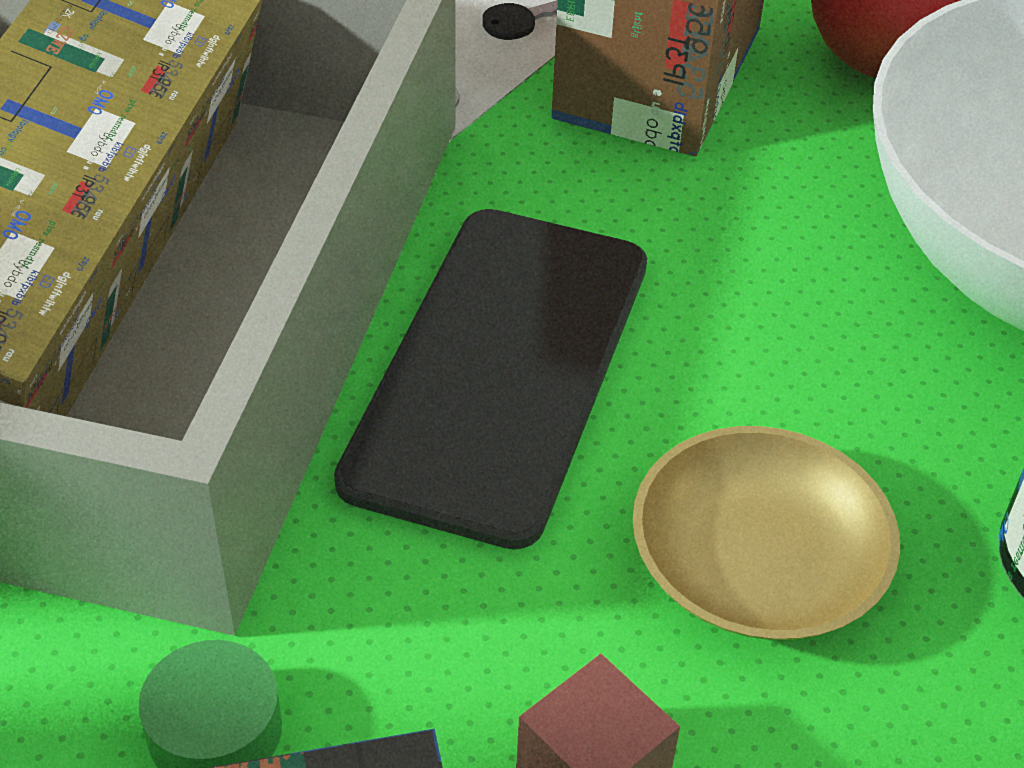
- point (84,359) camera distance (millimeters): 555
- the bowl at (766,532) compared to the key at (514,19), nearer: bowl
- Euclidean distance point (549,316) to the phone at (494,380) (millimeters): 38
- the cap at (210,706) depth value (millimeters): 470
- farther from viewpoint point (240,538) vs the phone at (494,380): phone at (494,380)
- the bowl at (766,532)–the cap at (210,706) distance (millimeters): 188
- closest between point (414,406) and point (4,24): point (414,406)
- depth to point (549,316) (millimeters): 595
